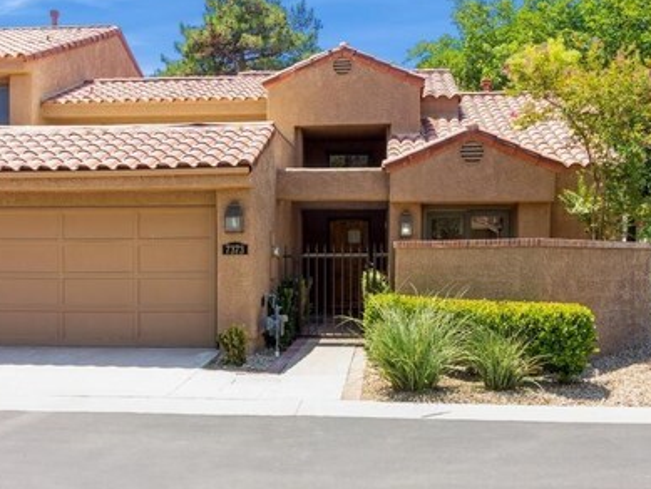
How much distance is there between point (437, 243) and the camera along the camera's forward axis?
42.9ft

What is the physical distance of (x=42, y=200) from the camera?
1429cm

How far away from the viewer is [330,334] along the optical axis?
16.0 meters

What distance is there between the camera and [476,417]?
9.10 meters

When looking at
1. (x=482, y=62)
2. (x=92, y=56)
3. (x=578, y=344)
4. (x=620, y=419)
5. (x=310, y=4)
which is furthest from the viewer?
(x=310, y=4)

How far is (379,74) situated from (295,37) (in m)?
24.9

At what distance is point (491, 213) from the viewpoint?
16.9 meters

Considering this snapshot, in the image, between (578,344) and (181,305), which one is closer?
(578,344)

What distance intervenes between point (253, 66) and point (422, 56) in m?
9.64

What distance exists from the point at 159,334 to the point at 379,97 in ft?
28.9

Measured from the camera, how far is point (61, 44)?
68.4 ft

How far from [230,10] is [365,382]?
3473 cm

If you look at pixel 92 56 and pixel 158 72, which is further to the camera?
pixel 158 72

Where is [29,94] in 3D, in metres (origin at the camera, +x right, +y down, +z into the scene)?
(-7.62, -3.85, 19.23)

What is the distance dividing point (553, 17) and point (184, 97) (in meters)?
19.3

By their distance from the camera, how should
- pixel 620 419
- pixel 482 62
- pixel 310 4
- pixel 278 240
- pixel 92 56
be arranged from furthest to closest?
pixel 310 4 > pixel 482 62 > pixel 92 56 > pixel 278 240 > pixel 620 419

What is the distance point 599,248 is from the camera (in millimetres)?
12744

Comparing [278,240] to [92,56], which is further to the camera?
[92,56]

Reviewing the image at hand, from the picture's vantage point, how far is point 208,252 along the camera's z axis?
14034mm

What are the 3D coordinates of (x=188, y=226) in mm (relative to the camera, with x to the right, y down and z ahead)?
(-2597, -330, 14063)

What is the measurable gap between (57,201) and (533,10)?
2930 centimetres

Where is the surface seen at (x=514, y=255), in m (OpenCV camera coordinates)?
(3.23, 0.19, 12.60)

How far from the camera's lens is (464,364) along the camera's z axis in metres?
11.3
